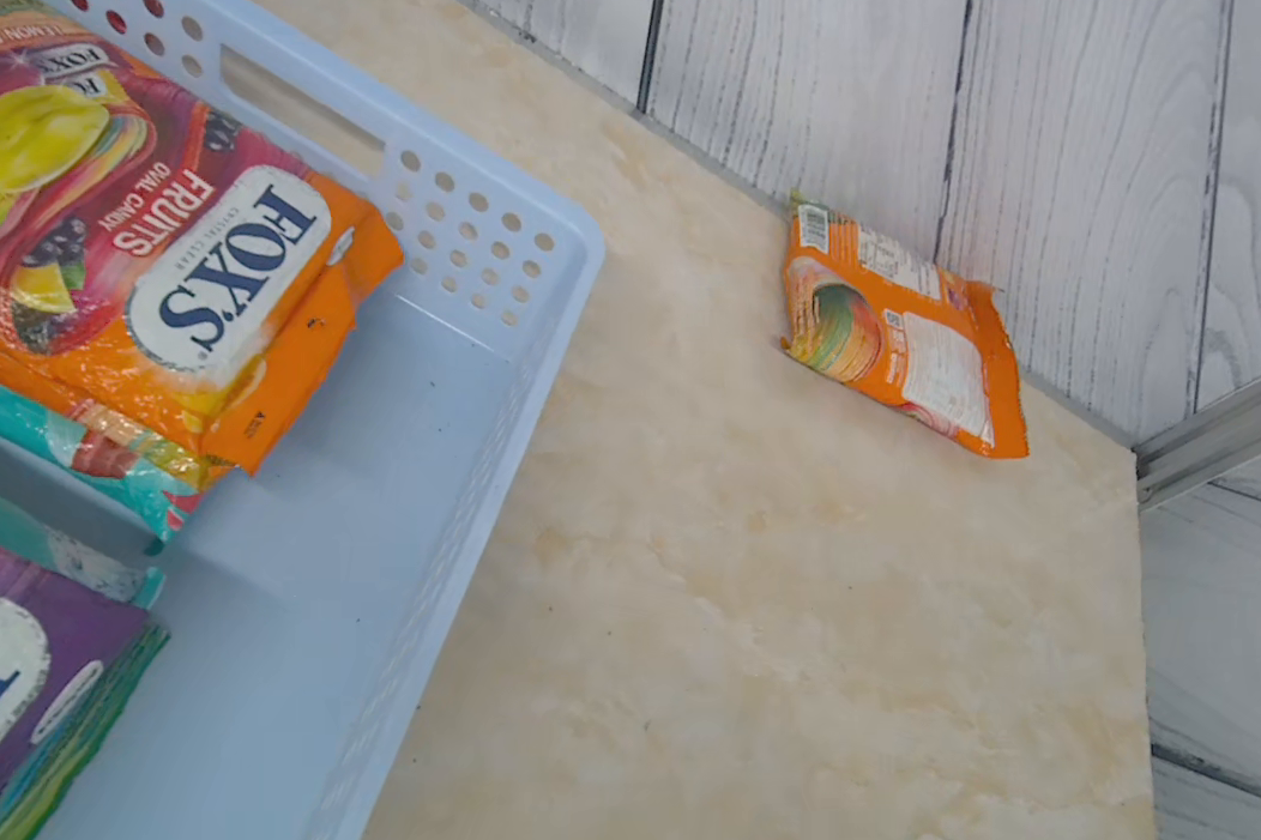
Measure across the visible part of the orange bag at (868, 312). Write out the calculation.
Physical span ≈ 16.3 cm
Opposite edges: (785, 270), (1020, 388)
Span in pixels = √((1020 - 785)² + (388 - 270)²) = 263 px
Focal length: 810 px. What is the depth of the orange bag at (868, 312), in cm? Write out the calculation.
Distance from the camera = focal length × physical span / span in pixels = 810 × 16.3 / 263 = 50.2 cm
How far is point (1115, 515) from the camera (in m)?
0.522
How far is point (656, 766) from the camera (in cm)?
33.0
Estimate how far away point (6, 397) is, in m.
0.267
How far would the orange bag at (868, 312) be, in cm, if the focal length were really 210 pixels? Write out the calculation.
Distance from the camera = focal length × physical span / span in pixels = 210 × 16.3 / 263 = 13.0 cm
